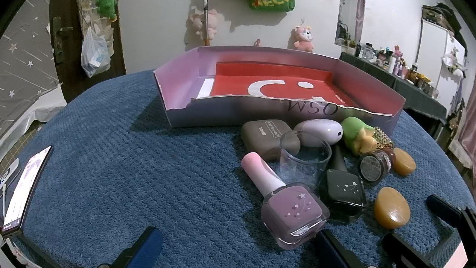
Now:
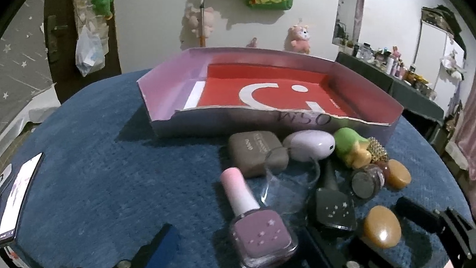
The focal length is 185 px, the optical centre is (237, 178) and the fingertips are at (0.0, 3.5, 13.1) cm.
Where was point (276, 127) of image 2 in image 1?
[286, 117]
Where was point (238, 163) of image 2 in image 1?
[253, 148]
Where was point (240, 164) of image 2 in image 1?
[255, 149]
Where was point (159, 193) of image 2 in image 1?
[176, 177]
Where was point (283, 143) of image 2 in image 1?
[294, 130]
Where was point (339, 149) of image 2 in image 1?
[347, 136]
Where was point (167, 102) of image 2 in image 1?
[179, 96]
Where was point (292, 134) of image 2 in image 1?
[302, 123]
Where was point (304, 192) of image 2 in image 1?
[316, 174]
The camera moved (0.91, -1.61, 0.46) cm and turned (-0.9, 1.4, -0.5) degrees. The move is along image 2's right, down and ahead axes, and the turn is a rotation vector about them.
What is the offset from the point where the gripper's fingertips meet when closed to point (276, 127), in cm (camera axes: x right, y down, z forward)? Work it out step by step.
Match in image 1: (286, 117)
Lens distortion: too large to triangulate
Depth ≈ 17.9 cm
Right of the camera ≈ 4.0 cm
Down from the camera ≈ -5.1 cm
From the fingertips = (right, down, depth) - fingertips = (4.0, -5.1, 17.9) - (0.0, 3.5, 13.1) = (4.0, -8.6, 4.8) cm
Is that point where the fingertips would close? no
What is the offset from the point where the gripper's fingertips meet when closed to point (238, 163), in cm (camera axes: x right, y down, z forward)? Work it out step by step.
Match in image 1: (253, 148)
Lens distortion: small
Without the rotation = (253, 148) rotated by (0.9, -1.4, 0.5) degrees = (249, 145)
Parallax in y = 145 - 163 = -18 px
Pixels from centre = 145 - 178 = -33 px
Depth = (focal length * move down - pixels from centre * move ahead) / parallax = (185 * (-1.61) - (-33) * 0.46) / (-18) = (-297.85 - (-15.18)) / (-18) = -282.67 / (-18) = 15.7 cm
Right of the camera = (x - centre x) * depth / focal length = (238 - 237) * 15.7 / 185 = 0.1 cm
Down from the camera = (y - centre y) * depth / focal length = (163 - 178) * 15.7 / 185 = -1.3 cm
From the fingertips = (right, down, depth) - fingertips = (0.1, -1.3, 15.7) - (0.0, 3.5, 13.1) = (0.1, -4.8, 2.6) cm
Is that point where the fingertips would close? no
